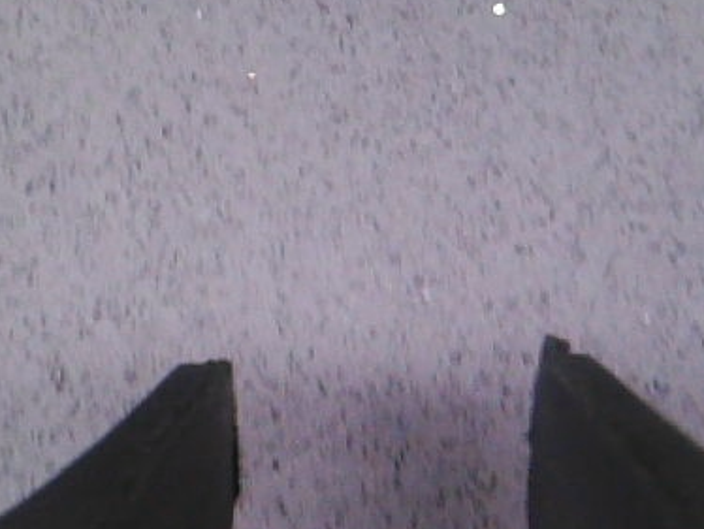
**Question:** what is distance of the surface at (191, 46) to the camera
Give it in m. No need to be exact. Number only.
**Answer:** 0.30

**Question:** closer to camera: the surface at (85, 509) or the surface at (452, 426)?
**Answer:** surface at (85, 509)

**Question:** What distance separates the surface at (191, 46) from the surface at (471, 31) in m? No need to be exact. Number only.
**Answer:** 0.09

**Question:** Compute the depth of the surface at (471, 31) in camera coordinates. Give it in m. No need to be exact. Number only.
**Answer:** 0.30

